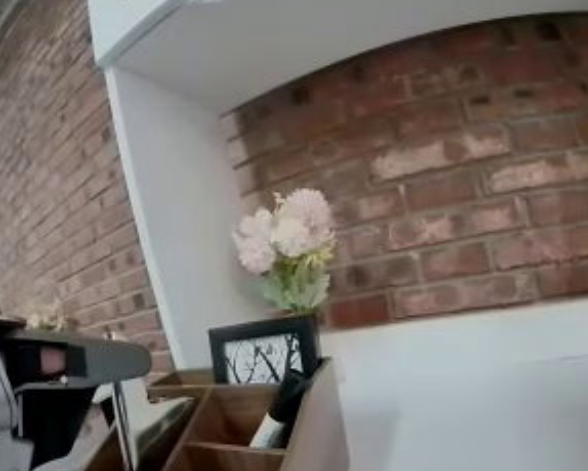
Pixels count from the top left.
How far is the box at (310, 437) from me, looking through this camera, in millimetres? A rough figure will do. Leave out the unit.
172
How far is the point at (365, 257) from me, looking through this camera, in millimetres? A rough figure will do. Leave out the unit.
553
How far is the point at (289, 220) from me, looking through this camera, in millimetres? A rough figure will do. Leave out the unit.
356
How far is the point at (216, 453) from me, looking through this camera, in millimetres? A rough figure will do. Leave out the unit.
173
How far is the point at (101, 332) from me, looking through this camera, in millimetres? A rough figure will do. Leave out the unit.
824
How far is the point at (230, 371) from me, looking through this camera, in millimetres? A rough figure will do. Leave out the unit.
274
I need to know which of the point at (238, 144) and the point at (486, 250) is farther from the camera.
point at (238, 144)
In three-dimensional space, how far apart are the point at (101, 332) and the box at (310, 437), in millimetres? A rough figure will do. Leave out the unit.
912
